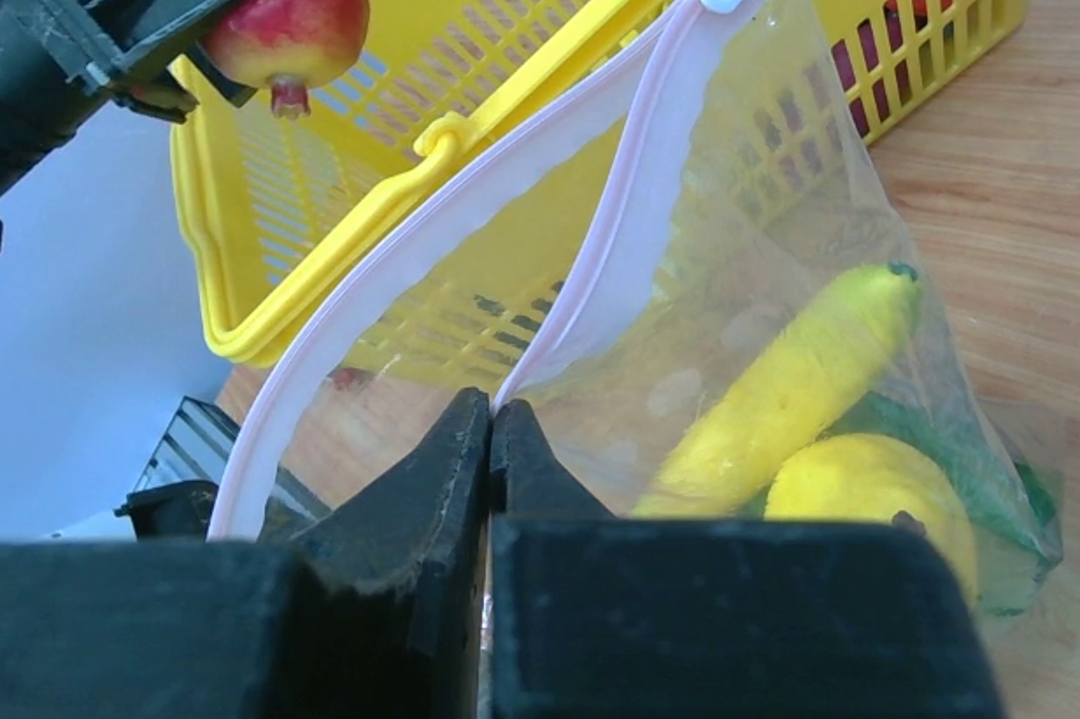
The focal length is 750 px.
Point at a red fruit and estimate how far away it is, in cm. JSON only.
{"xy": [286, 42], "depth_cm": 29.5}
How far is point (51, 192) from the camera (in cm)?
67.5
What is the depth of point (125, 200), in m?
0.718
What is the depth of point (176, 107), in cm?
32.6
